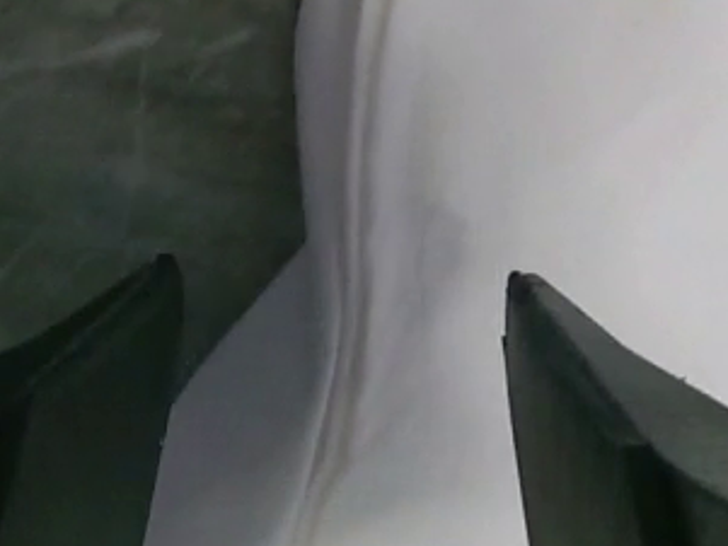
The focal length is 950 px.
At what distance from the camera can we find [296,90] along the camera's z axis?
0.155m

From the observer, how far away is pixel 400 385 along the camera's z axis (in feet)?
0.639

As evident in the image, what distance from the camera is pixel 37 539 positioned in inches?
3.66

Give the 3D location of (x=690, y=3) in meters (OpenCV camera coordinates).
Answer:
(0.066, -0.054, 0.184)

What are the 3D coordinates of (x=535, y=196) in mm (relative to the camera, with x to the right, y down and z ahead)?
(34, -15, 187)

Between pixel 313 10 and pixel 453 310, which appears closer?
pixel 313 10

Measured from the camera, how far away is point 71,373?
0.101m

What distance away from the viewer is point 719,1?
187 millimetres

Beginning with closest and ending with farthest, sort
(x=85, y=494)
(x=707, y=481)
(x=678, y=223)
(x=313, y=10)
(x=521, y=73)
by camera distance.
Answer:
(x=707, y=481) < (x=85, y=494) < (x=313, y=10) < (x=521, y=73) < (x=678, y=223)

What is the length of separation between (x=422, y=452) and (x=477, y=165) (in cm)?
6.5

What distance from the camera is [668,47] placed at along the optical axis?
0.186m

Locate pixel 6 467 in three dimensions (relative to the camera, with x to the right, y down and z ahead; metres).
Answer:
(-0.031, 0.017, 0.084)

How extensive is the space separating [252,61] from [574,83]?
0.218ft

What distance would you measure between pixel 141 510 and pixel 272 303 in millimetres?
49

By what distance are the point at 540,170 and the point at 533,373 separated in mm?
71

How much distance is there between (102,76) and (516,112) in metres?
0.078

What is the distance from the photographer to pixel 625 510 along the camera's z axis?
0.256ft

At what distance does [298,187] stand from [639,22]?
76 millimetres

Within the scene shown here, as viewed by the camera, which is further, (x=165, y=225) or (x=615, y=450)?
(x=165, y=225)

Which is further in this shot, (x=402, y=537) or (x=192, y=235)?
(x=402, y=537)

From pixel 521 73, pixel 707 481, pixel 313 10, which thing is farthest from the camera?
pixel 521 73

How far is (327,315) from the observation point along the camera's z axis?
179 mm

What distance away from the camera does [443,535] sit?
8.58 inches
